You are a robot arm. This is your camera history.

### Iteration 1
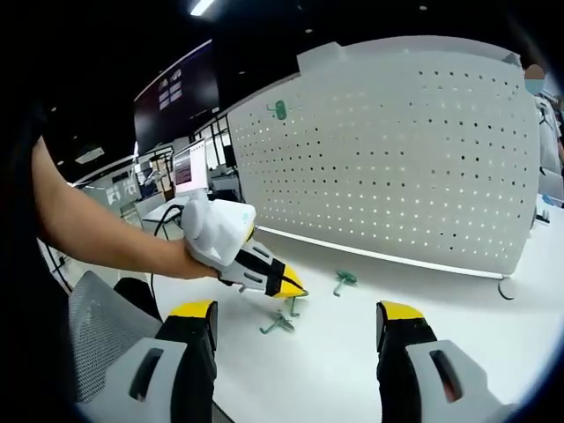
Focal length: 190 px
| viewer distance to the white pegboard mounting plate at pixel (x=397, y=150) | 24.7 cm |
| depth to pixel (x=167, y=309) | 28.1 cm |

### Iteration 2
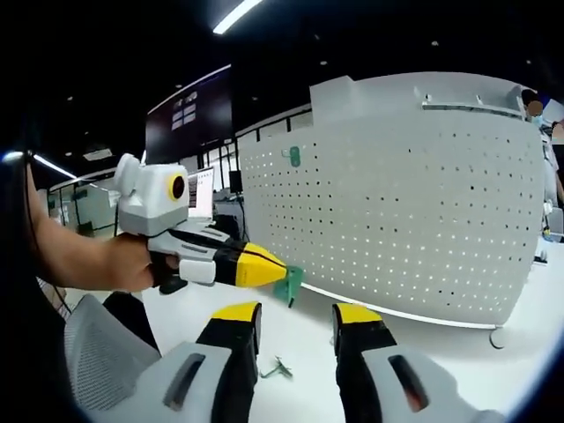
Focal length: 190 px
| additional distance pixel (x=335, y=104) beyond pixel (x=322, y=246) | 213.4 cm |
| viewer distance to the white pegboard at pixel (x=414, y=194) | 24.5 cm |
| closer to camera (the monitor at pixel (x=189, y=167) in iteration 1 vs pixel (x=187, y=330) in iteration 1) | pixel (x=187, y=330) in iteration 1 |
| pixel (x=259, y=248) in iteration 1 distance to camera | 26.2 cm |
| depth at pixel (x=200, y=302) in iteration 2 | 39.2 cm |
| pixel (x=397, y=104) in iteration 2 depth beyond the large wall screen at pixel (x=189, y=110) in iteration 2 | 141.6 cm |
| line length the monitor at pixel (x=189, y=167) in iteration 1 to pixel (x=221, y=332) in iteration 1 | 77.2 cm |
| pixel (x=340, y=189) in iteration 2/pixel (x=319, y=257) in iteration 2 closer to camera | pixel (x=340, y=189) in iteration 2 |
